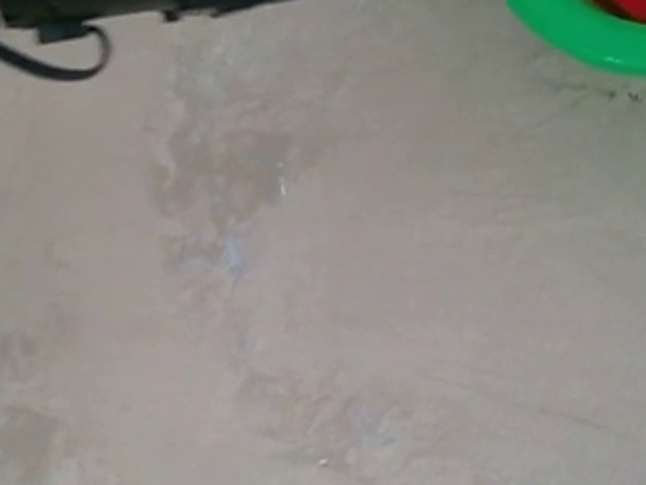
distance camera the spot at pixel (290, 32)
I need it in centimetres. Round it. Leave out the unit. 42
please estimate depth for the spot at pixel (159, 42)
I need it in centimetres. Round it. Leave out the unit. 46
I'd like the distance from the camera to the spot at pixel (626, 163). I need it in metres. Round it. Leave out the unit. 0.34
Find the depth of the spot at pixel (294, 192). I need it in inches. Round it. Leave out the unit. 16
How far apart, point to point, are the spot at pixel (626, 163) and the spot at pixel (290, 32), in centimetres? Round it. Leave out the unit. 18
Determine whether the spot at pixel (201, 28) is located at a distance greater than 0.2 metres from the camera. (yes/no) Yes
